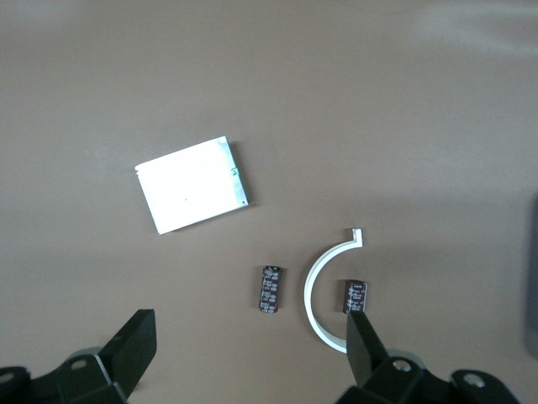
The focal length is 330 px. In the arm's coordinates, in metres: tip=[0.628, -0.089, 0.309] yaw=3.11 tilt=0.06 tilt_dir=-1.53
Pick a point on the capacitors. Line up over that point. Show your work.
Capacitors: at (269, 289)
Going straight down, the gripper lands at: (266, 242)
Offset right in the picture ≈ 0.004 m
Offset up in the picture ≈ -0.063 m
Picture right, in the arm's axes = (cos(yaw), sin(yaw)) = (cos(3.11), sin(3.11)) = (-1.000, 0.032)
Picture up, in the arm's axes = (-sin(yaw), cos(yaw)) = (-0.032, -1.000)
Move = offset right · picture right + offset up · picture up = 0.004 · (-1.000, 0.032) + (-0.063) · (-0.032, -1.000) = (-0.002, 0.063) m
Target = tip + move = (0.628, -0.089) + (-0.002, 0.063) = (0.626, -0.026) m
Distance to move = √((-0.002)² + 0.063²) = 0.063 m
Lined up already (within 0.02 m)? 0.063 ≥ 0.02, so no
